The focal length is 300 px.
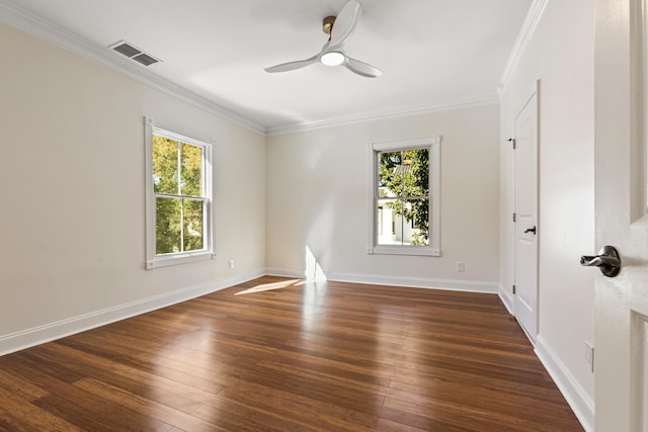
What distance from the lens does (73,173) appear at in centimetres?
271

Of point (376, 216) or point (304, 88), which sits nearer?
point (304, 88)

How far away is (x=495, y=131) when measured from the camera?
13.2ft

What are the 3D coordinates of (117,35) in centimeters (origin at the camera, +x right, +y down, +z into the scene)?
(-187, -164, 270)

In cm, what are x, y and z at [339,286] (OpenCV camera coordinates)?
(24, 107, 449)

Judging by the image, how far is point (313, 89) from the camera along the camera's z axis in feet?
12.6

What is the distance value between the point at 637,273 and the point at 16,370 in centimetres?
323

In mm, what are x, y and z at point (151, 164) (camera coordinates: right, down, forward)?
(-1986, -594, 3408)

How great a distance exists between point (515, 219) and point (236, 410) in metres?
2.99

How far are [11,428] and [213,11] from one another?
9.64 feet

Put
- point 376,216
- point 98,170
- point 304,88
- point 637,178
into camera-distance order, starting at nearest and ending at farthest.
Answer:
1. point 637,178
2. point 98,170
3. point 304,88
4. point 376,216

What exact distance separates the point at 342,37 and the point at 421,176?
2685 millimetres

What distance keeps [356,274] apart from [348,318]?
5.68 feet

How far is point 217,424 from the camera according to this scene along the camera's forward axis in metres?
1.50

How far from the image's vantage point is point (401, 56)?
3059 millimetres

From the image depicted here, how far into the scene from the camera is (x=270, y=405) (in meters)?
1.65

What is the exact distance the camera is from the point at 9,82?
2328 mm

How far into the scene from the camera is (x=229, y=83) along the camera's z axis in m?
3.68

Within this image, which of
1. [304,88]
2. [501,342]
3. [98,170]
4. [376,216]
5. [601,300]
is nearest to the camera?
[601,300]

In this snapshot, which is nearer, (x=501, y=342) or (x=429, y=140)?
(x=501, y=342)

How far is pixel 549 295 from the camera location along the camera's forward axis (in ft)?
6.63

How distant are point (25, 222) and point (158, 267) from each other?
132 centimetres

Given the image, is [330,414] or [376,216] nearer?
[330,414]
